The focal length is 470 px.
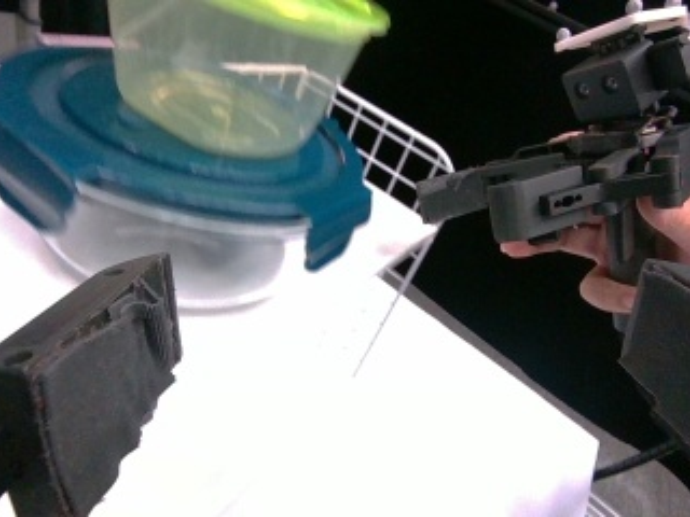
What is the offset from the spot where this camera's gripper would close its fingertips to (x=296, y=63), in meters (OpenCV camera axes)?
(-0.029, -0.074, 0.047)

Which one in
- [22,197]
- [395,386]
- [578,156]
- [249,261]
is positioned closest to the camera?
[22,197]

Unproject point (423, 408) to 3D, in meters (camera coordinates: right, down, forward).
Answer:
(0.081, 0.154, 0.479)

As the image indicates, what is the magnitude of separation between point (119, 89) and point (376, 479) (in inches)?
13.88

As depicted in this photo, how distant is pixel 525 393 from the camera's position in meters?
0.554

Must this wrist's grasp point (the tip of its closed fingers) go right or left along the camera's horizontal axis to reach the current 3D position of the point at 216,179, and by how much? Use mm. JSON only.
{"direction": "left", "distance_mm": 58}

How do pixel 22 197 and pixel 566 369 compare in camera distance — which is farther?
pixel 566 369

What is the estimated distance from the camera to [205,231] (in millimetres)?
163

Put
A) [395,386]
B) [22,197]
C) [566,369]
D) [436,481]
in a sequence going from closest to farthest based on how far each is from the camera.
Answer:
[22,197] → [436,481] → [395,386] → [566,369]

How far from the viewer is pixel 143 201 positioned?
0.149 metres

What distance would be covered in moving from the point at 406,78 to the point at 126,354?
128.4cm

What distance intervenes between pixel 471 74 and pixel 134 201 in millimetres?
1162

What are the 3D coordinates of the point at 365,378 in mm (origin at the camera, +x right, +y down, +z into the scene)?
(21, 124, 484)

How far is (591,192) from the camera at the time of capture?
0.628ft

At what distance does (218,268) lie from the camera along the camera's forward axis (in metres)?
0.185

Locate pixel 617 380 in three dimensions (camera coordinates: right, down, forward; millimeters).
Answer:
(761, 340, 1277)

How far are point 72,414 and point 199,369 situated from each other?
0.124 metres

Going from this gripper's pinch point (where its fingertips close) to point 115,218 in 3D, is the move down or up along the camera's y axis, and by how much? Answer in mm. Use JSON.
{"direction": "up", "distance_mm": 20}

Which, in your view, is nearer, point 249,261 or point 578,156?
point 249,261

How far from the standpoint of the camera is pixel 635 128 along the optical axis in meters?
0.230

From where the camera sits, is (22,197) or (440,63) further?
(440,63)

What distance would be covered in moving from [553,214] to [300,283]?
126 mm

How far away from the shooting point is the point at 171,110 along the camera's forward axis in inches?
6.71

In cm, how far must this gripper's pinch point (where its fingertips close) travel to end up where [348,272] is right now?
15.6

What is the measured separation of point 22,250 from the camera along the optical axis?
0.195m

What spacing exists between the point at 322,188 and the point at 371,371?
33.9 centimetres

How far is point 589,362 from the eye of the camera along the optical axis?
1.295 m
